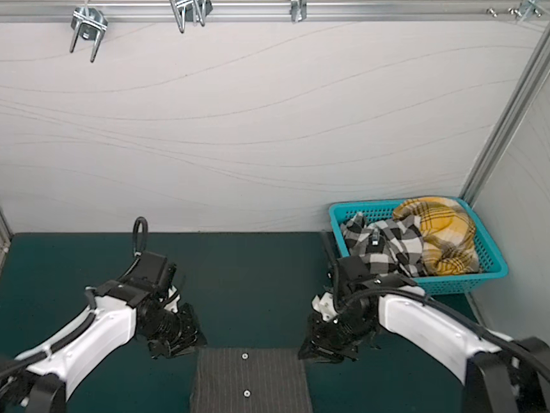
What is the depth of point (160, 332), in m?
0.769
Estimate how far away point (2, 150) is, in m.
1.072
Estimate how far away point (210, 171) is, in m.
1.135
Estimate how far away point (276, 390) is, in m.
0.925
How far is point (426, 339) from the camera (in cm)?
60.1
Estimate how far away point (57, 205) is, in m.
1.193
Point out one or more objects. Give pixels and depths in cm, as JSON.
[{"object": "yellow plaid shirt", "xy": [447, 229], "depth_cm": 108.4}]
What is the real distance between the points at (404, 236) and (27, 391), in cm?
91.8
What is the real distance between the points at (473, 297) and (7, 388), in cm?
110.8
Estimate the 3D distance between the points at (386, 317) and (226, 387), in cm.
37.5
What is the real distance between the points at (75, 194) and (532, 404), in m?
1.012
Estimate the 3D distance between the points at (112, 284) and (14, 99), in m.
0.550
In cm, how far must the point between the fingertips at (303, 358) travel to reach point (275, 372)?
7.3
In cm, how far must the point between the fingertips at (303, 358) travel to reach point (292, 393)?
7.3
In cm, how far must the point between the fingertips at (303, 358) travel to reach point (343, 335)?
14.4
